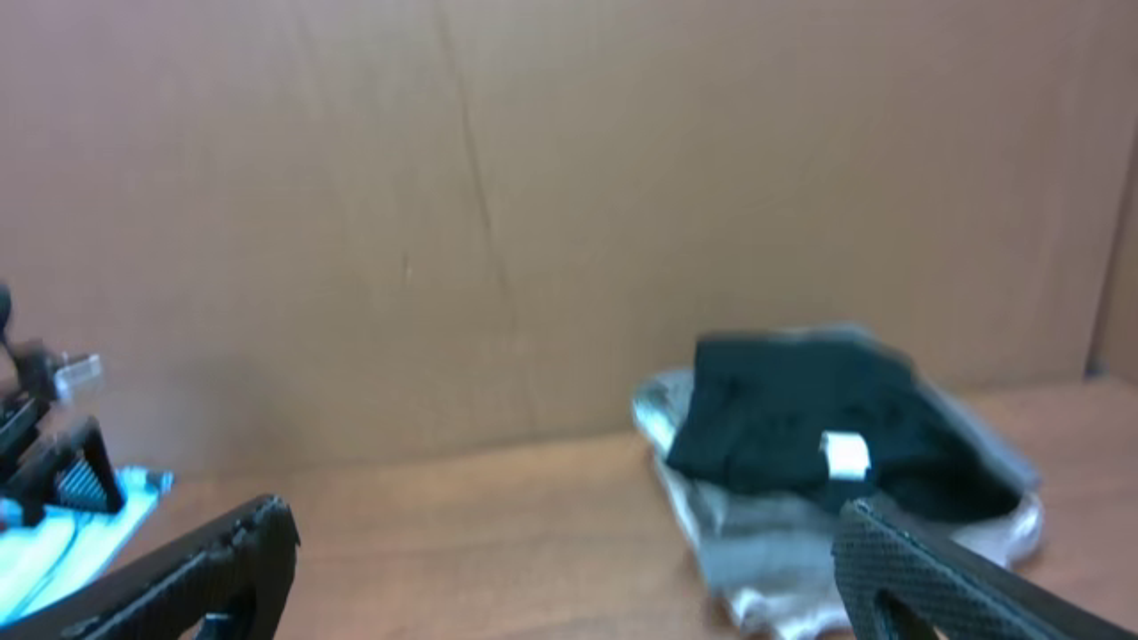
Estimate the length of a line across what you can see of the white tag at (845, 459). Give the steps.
Actual size ≈ 3.7 cm
Endpoints: (845, 432), (845, 479)
Apparent size = 479 - 432 = 47 px
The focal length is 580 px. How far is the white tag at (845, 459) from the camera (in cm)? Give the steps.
Depth = focal length * actual size / apparent size = 580 * 3.7 / 47 = 45.7 cm
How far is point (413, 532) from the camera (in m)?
0.620
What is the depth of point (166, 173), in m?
0.602
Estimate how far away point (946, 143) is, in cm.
57.1
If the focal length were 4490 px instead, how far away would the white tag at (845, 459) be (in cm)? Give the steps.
Depth = focal length * actual size / apparent size = 4490 * 3.7 / 47 = 353.5 cm
